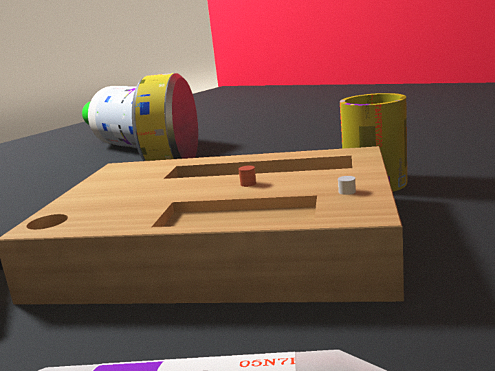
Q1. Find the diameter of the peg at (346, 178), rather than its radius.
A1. 0.3 inches

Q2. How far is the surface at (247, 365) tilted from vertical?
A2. 79°

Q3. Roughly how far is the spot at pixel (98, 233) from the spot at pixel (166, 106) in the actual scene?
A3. 7.8 inches

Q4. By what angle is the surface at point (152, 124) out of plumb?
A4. 9°

